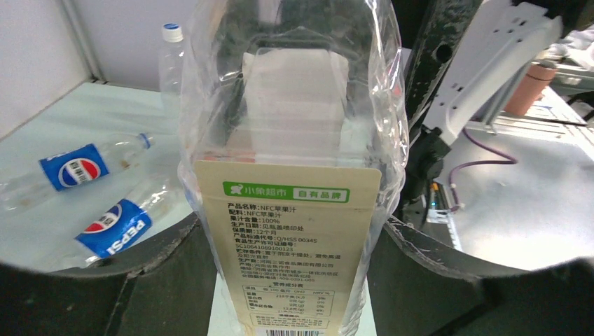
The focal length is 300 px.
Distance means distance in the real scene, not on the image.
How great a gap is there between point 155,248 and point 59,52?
33.45 inches

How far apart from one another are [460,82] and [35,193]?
2.168ft

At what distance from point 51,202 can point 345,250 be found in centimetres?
55.5

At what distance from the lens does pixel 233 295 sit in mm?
122

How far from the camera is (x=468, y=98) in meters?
0.408

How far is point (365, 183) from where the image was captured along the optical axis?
8.4 cm

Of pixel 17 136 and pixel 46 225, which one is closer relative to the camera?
pixel 46 225

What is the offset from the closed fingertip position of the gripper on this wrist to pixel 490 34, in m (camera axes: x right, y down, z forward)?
(0.259, -0.197, 0.250)

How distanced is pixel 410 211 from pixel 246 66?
1.579 feet

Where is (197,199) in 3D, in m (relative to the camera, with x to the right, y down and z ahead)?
(-0.030, 0.009, 0.091)

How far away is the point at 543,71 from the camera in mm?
711

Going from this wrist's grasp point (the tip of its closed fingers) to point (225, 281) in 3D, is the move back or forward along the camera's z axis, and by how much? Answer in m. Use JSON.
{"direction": "back", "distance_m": 0.032}

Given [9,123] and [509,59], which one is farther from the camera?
[9,123]

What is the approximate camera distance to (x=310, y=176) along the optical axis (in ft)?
0.272

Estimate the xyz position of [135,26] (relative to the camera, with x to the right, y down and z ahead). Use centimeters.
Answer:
(-39.3, -34.3, 71.7)

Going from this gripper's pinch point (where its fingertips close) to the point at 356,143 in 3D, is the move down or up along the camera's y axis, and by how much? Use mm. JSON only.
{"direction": "up", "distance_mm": 25}

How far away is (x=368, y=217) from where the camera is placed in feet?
0.301

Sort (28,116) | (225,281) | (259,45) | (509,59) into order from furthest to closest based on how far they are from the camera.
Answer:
(28,116) → (509,59) → (225,281) → (259,45)

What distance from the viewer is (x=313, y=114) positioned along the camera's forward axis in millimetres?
80

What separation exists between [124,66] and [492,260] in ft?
3.036

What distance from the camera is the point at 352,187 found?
8.5 centimetres

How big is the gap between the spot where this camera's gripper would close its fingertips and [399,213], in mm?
395

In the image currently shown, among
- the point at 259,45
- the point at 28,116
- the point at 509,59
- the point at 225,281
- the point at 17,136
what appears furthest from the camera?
the point at 28,116

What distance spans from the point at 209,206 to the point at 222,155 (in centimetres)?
1.9

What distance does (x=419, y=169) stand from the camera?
1.471ft

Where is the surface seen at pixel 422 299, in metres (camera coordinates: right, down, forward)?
(0.029, 0.031, 0.070)
